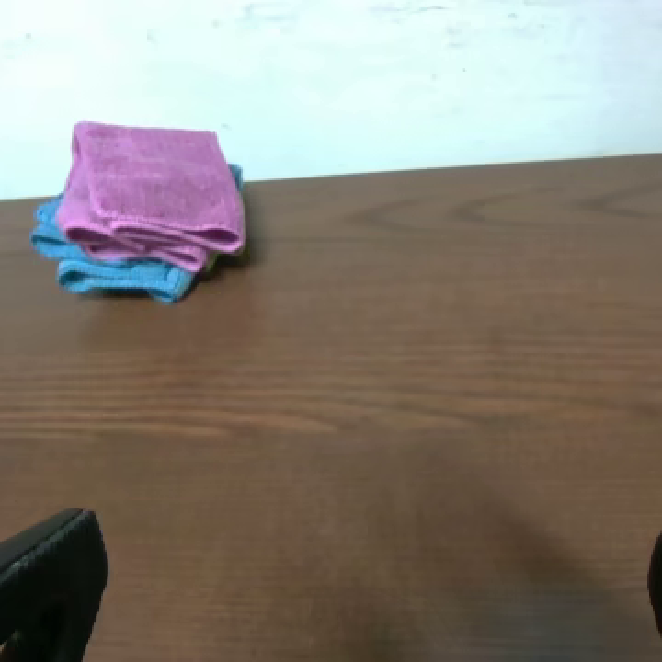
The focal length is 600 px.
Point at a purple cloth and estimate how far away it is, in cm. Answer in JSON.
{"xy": [153, 195], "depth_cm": 42.2}
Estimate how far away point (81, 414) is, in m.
0.360
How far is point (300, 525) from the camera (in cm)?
28.4
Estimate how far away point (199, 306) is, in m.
0.445
